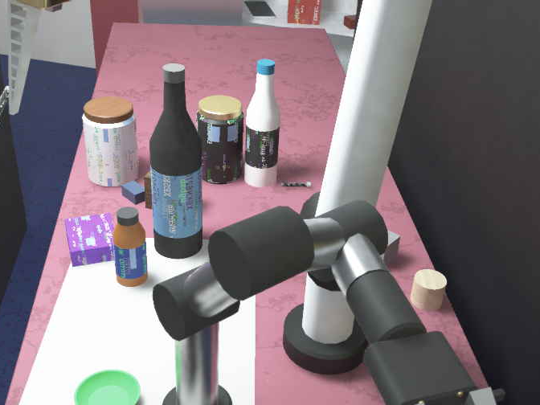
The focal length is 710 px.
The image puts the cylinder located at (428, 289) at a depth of 1.01 m.
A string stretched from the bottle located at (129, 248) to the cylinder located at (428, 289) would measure 0.43 m.
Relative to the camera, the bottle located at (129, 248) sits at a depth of 1.01 m.
